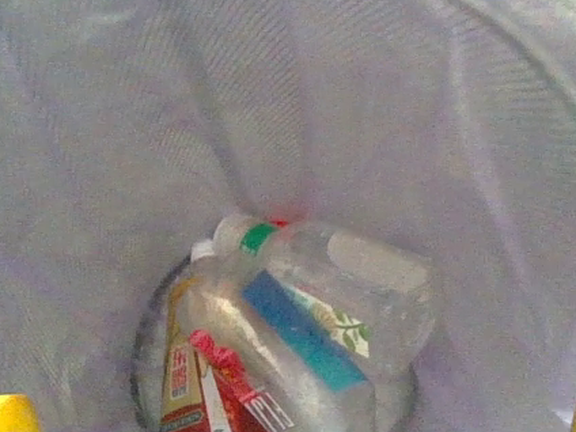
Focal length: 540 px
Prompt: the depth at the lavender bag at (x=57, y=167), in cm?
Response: roughly 24.6 cm

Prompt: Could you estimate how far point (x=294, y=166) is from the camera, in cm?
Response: roughly 33.8 cm

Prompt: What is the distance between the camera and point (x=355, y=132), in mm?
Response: roughly 265 mm

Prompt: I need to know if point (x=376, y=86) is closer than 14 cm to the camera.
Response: no

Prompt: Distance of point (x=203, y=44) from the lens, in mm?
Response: roughly 230 mm

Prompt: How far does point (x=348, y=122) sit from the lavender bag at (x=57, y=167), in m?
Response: roughly 0.139 m

